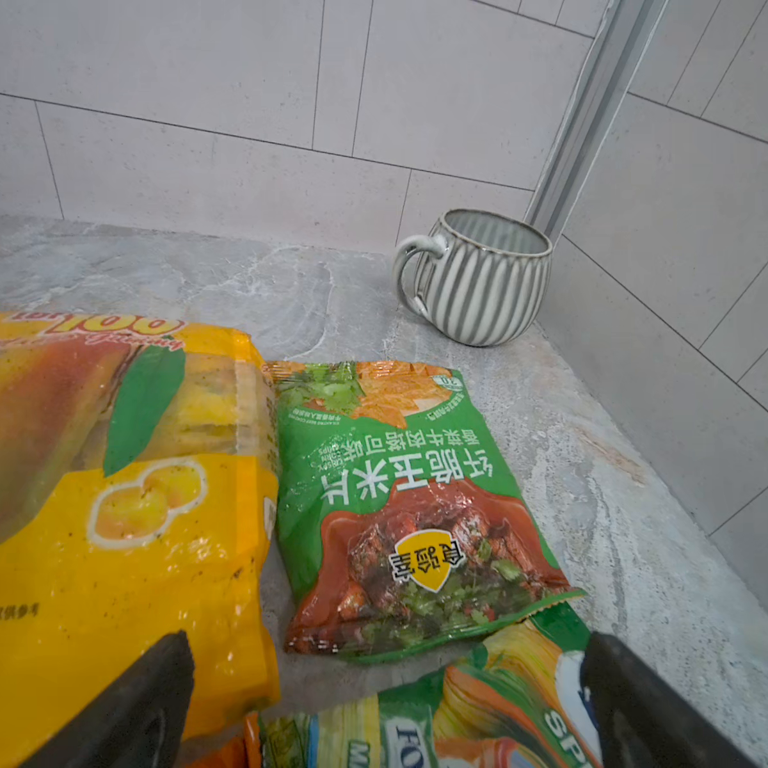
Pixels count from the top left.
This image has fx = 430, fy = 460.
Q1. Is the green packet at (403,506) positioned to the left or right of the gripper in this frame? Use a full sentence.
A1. Relative to my fingers, the green packet at (403,506) is on my right.

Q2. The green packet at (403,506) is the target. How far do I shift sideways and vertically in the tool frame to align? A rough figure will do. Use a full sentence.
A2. In the gripper's own frame, pointing the fingers straight at the green packet at (403,506) calls for a shift of 1 centimeter right and 3 centimeters down.

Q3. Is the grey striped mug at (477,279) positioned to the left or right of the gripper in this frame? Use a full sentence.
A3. Relative to my fingers, the grey striped mug at (477,279) is on my right.

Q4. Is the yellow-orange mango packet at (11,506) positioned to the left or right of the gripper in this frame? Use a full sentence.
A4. Relative to my fingers, the yellow-orange mango packet at (11,506) is on my left.

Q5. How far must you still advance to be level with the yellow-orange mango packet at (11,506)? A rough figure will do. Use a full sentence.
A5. In the pointing direction, the distance still to close between the jaws and the yellow-orange mango packet at (11,506) is 4 centimeters.

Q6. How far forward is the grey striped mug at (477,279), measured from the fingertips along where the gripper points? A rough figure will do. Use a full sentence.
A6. Along where the gripper points, the separation between its tips and the grey striped mug at (477,279) is 24 centimeters.

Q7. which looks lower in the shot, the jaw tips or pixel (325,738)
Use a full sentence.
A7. Pixel (325,738) is lower in the shot.

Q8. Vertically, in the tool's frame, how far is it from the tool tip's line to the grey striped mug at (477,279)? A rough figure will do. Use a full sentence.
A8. Aligning the fingers with the grey striped mug at (477,279), as seen in the wrist camera, takes a vertical move of 3 centimeters up.

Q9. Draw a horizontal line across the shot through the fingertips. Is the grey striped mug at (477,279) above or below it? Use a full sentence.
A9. The grey striped mug at (477,279) appears above the fingertips in the shot.

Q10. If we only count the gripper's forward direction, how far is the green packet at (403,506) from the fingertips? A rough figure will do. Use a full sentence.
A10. The along-axis distance from the fingertips to the green packet at (403,506) works out to 9 centimeters.

